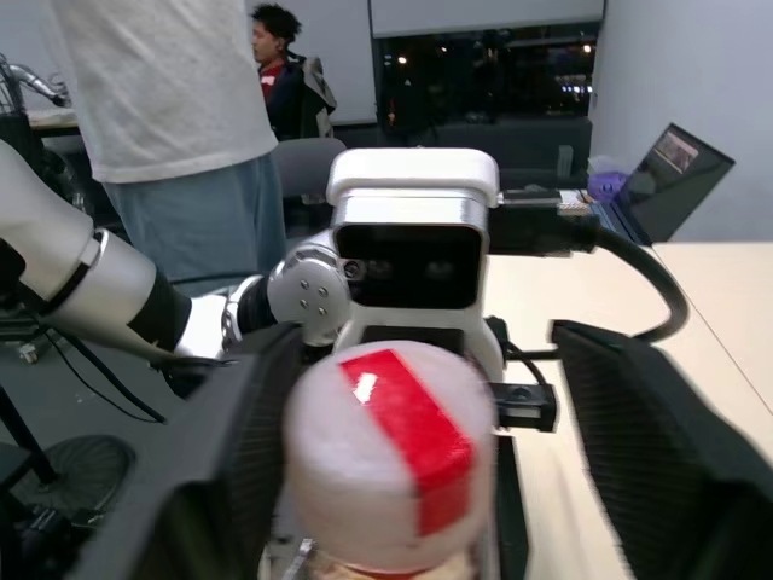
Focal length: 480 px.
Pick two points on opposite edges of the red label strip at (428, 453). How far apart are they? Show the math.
Actual size ≈ 3.4 cm
Edge pixels: (380, 350), (459, 517)
Size in pixels = √((459 - 380)² + (517 - 350)²) = 185 px
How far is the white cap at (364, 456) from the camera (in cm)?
8.1
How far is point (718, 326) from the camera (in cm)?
49.1
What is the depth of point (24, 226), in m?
0.264
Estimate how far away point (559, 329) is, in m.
0.104
